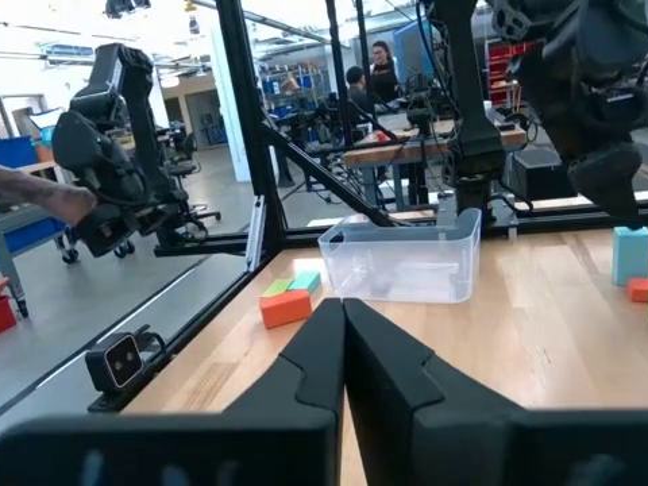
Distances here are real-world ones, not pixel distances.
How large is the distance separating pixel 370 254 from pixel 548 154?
2.459 metres

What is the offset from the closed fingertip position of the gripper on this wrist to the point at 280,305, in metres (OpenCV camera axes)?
(-0.060, 0.059, 0.425)

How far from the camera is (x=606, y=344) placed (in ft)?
1.334

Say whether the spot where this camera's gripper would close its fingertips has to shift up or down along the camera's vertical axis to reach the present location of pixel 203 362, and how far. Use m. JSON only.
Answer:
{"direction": "down", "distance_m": 0.116}

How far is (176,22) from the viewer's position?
5.118 meters

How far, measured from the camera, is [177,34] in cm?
515.7

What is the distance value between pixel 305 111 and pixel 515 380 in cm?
199.6

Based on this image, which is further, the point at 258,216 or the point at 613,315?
the point at 258,216

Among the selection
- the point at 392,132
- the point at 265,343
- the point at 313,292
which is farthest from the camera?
the point at 392,132

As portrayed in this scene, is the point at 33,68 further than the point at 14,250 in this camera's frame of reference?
Yes

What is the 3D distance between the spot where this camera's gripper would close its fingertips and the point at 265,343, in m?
0.415

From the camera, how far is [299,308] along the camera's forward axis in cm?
54.0

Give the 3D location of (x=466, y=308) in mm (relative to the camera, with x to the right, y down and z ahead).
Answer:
(163, 75, 510)

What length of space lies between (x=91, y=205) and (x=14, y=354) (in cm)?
247.1

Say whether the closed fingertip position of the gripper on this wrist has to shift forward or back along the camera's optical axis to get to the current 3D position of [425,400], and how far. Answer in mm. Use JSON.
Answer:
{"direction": "back", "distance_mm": 50}

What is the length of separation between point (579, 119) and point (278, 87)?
5.050 m

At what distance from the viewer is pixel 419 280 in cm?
53.9

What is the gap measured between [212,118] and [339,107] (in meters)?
3.666

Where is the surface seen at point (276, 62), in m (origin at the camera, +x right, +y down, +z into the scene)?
(-0.567, -2.116, 5.088)

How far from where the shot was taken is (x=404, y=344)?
0.078 metres

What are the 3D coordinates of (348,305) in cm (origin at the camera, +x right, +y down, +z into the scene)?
(0.5, 1.4, 9.9)

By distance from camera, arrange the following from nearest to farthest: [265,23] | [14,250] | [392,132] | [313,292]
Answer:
[313,292], [392,132], [14,250], [265,23]

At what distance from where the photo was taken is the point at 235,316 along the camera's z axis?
588 millimetres

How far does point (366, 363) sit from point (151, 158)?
2.651 ft

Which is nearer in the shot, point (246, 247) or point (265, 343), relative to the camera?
point (265, 343)

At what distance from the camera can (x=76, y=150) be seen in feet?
1.850

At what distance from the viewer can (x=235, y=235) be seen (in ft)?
2.935
